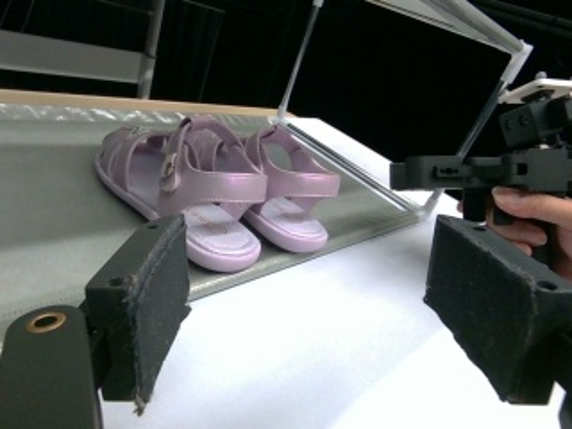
the spot at pixel (172, 36)/the spot at pixel (201, 243) closer to camera:
spot at pixel (201, 243)
the spot at pixel (286, 167) or the spot at pixel (376, 143) nearer camera:
spot at pixel (286, 167)
the spot at pixel (558, 378) depth (from camera) (inches):
2.8
depth at the spot at pixel (394, 336) (inches):
10.2
